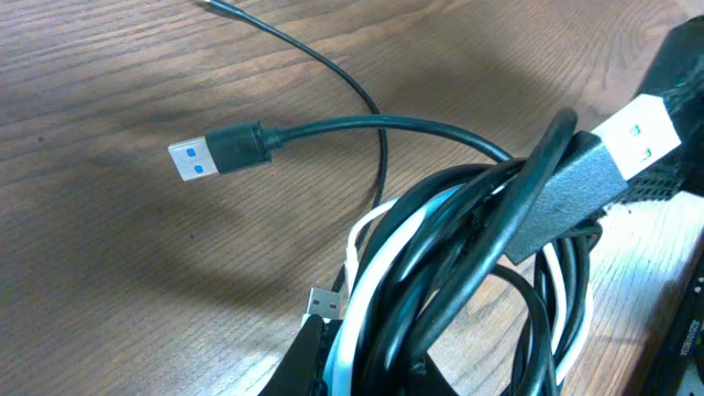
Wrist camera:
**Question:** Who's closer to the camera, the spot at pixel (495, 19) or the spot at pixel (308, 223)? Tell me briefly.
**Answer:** Should be the spot at pixel (308, 223).

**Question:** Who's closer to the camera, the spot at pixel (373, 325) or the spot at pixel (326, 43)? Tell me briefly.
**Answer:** Should be the spot at pixel (373, 325).

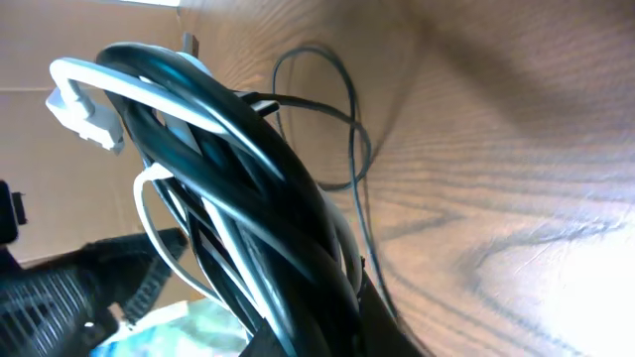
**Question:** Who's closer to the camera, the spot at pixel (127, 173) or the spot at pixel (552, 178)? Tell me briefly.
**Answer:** Should be the spot at pixel (552, 178).

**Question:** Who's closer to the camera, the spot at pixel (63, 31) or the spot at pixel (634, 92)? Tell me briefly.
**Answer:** Should be the spot at pixel (634, 92).

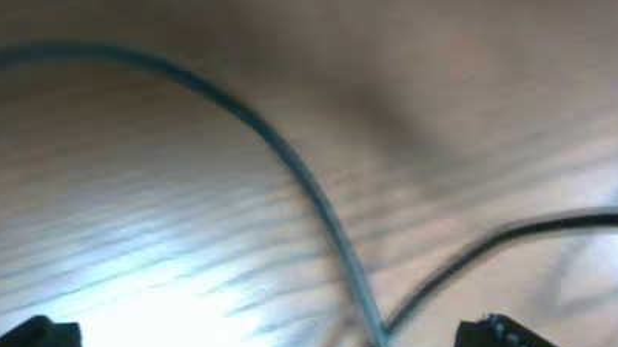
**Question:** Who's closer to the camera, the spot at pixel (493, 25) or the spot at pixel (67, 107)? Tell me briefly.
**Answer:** Should be the spot at pixel (67, 107).

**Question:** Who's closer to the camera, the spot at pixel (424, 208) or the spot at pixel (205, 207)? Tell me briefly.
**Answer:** Should be the spot at pixel (205, 207).

